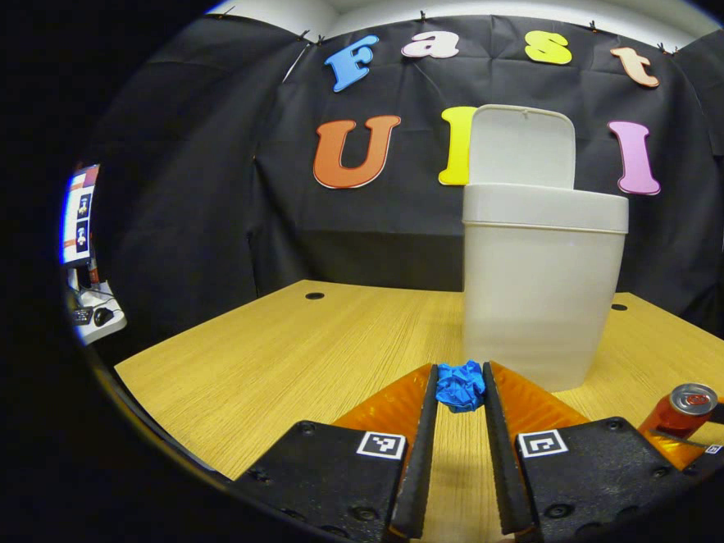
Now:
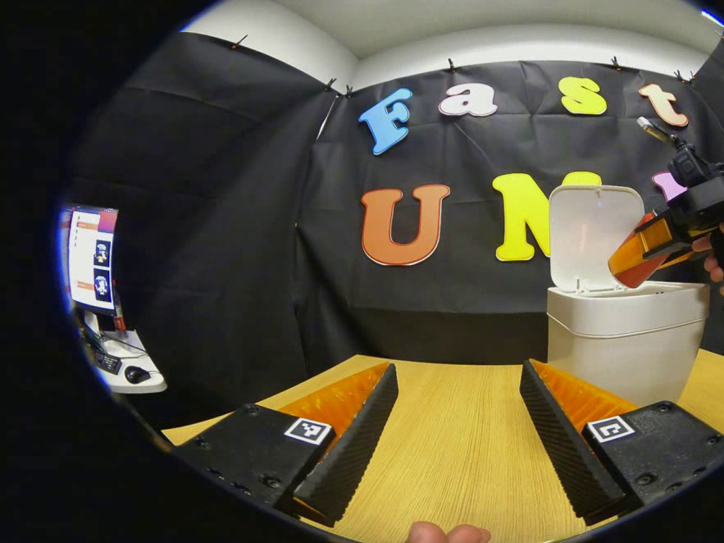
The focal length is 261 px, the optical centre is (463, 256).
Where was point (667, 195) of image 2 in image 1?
[622, 141]
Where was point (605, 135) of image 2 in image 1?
[565, 83]
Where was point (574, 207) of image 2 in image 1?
[498, 126]
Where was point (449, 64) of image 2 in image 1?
[421, 15]
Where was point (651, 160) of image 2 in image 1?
[610, 109]
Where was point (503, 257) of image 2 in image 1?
[445, 180]
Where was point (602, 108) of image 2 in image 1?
[566, 59]
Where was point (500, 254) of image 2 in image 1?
[442, 178]
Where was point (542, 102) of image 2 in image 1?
[505, 49]
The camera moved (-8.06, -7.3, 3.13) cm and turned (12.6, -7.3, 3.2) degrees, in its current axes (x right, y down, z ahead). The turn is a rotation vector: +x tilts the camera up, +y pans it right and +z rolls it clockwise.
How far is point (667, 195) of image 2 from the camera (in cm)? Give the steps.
In image 1: (622, 141)
Lens distortion: too large to triangulate
Estimated depth ~ 61.4 cm
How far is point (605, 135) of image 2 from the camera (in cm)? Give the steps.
In image 1: (565, 83)
Lens distortion: too large to triangulate
Estimated depth ~ 69.2 cm
